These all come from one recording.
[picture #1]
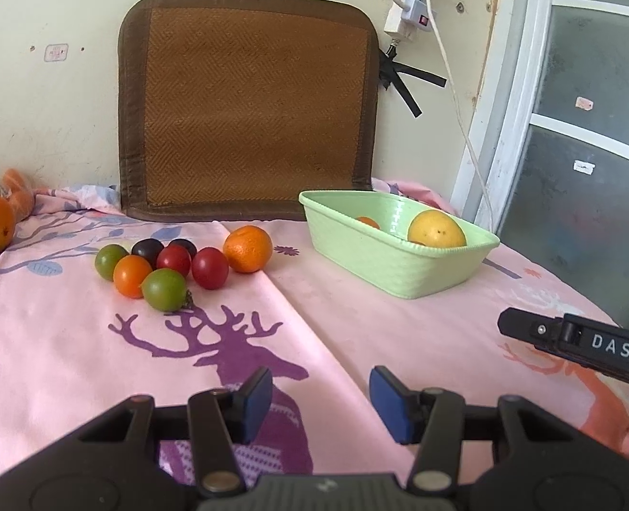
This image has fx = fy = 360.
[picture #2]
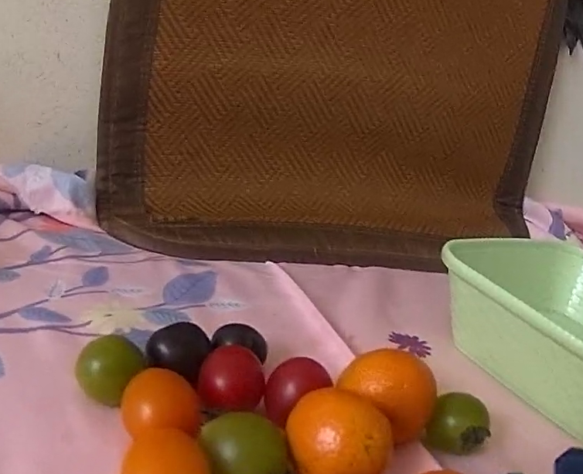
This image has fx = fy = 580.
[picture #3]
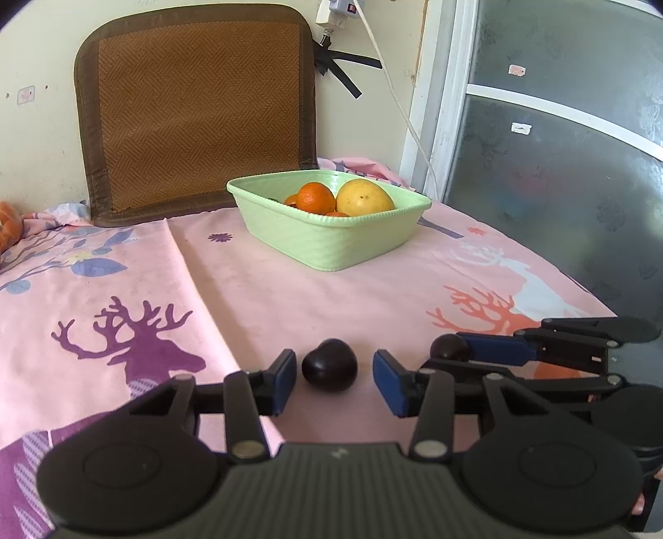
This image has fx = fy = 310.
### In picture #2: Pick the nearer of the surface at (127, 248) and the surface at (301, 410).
surface at (301, 410)

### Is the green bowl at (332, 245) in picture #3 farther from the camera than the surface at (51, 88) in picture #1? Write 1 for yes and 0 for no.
0

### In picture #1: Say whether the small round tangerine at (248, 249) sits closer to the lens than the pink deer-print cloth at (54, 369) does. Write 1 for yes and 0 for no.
0

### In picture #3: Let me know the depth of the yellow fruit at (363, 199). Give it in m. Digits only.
0.286

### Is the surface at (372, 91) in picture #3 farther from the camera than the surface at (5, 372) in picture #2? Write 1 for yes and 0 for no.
1

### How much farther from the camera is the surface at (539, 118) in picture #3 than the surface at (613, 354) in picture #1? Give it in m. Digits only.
0.287

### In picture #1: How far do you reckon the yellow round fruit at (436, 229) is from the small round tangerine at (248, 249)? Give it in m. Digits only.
0.177

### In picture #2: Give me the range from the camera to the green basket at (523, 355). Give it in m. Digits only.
0.270

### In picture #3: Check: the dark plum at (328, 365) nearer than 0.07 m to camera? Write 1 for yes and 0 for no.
0

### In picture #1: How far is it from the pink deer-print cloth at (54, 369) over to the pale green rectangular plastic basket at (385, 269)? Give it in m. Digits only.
0.251

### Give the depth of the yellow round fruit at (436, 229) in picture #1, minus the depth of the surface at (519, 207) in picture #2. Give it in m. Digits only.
-0.217

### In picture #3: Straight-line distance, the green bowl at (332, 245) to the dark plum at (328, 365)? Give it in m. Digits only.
0.116

